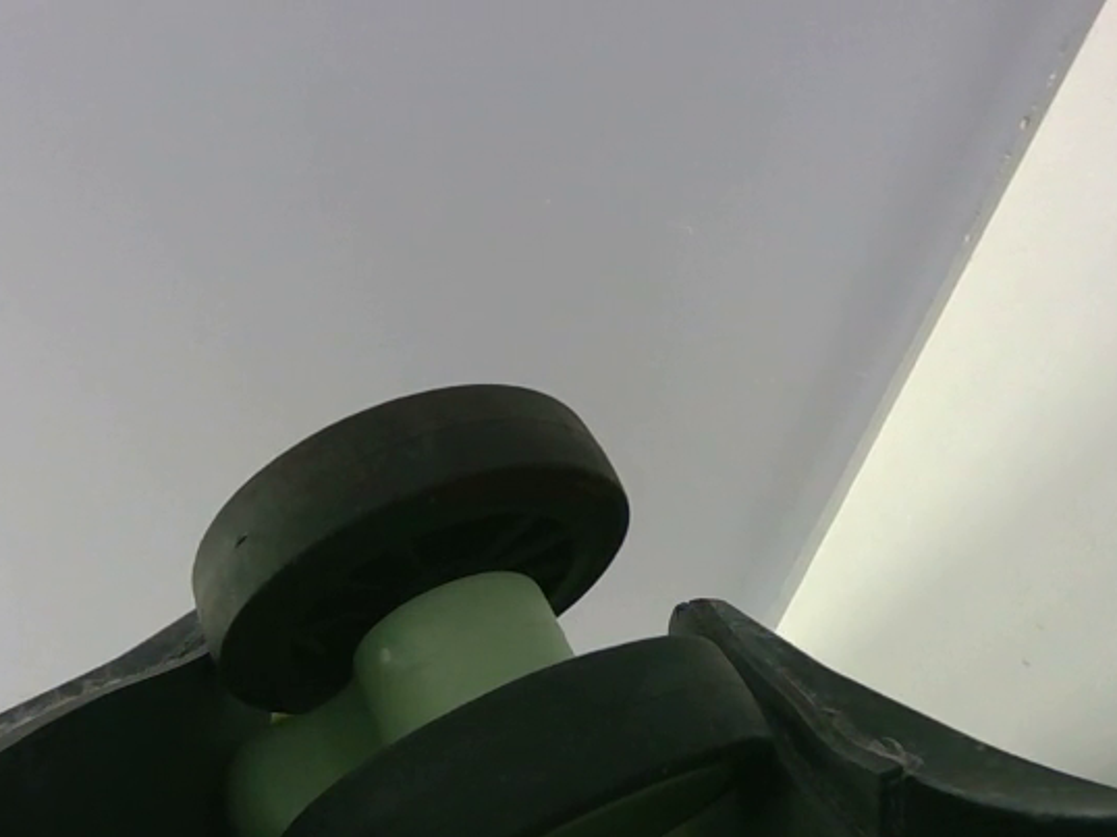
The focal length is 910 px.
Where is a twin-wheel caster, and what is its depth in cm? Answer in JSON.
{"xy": [472, 767], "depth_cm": 7.8}
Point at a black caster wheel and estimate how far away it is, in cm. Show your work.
Pixel: (453, 487)
Opposite edges: (197, 614), (602, 457)
Size in pixels = √((602 − 197)² + (614 − 457)²) = 434 px
Physical size ≈ 4.8 cm
Depth = focal length × physical size / size in pixels = 910 × 4.8 / 434 = 10.1 cm
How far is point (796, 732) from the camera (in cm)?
8.9
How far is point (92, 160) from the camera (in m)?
0.368
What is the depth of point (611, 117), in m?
0.362
